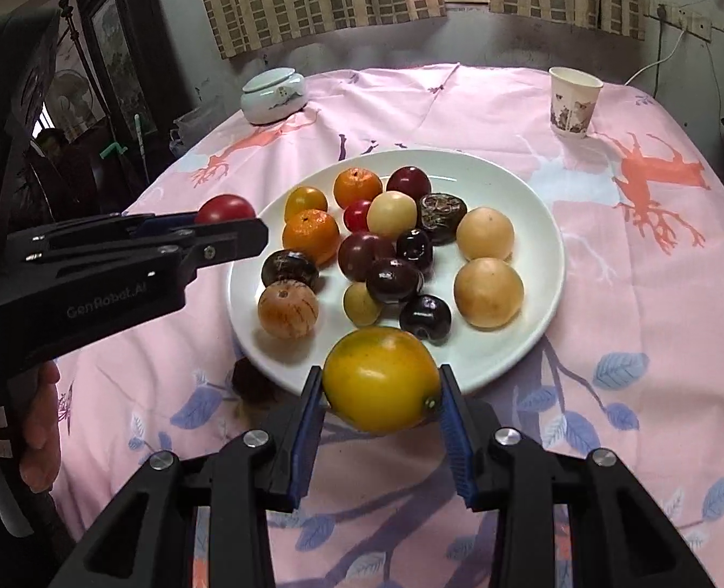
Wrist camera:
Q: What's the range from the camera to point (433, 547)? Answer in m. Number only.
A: 0.136
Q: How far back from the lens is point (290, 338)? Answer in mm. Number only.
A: 220
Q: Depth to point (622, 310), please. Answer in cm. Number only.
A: 18.2
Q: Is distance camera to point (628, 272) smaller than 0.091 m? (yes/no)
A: no
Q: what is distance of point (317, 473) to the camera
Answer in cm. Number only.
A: 17.6
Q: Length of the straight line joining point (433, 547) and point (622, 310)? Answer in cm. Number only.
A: 19.8
